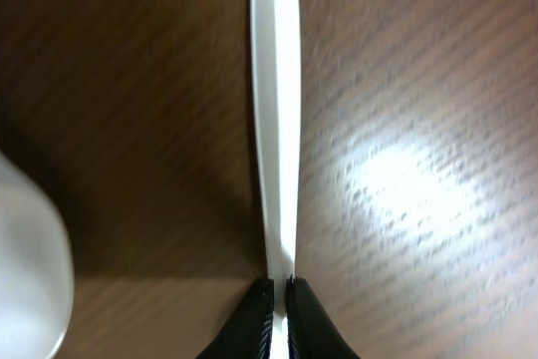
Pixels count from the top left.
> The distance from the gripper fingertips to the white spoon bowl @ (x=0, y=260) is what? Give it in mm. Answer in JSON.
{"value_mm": 73}
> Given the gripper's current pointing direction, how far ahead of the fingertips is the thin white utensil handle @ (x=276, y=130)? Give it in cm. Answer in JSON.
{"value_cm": 1.0}
